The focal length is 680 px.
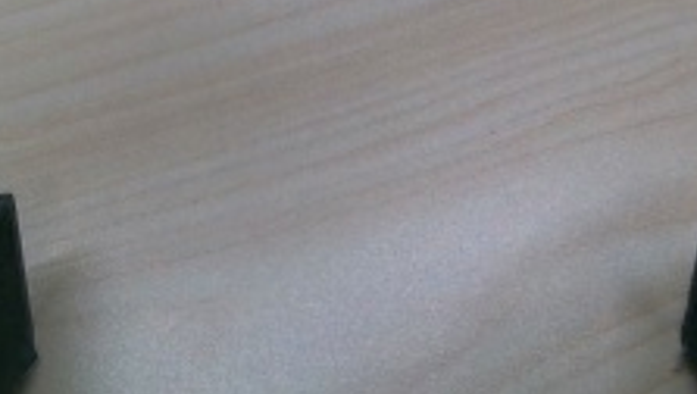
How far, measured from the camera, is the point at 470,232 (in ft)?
0.392

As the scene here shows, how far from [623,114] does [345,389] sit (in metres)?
0.074

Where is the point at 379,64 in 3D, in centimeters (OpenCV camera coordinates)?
(0.6, -2.6, 13.1)

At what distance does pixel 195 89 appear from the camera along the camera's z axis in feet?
0.410

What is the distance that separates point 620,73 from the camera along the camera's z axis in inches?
5.38

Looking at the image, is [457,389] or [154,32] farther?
[154,32]

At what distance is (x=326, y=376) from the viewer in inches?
4.21

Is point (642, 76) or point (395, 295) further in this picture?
point (642, 76)

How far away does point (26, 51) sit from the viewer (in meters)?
0.125

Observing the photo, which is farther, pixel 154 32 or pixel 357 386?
pixel 154 32

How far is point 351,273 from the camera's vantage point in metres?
0.114

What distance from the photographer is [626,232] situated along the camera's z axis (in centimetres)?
12.3

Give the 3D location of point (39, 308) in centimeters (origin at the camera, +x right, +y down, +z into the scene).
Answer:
(-5.0, 1.8, 10.7)

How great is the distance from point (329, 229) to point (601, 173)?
0.167 feet

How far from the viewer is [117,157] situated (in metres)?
0.118

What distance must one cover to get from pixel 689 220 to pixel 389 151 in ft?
0.177

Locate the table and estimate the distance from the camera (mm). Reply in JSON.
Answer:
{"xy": [251, 35], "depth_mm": 131}
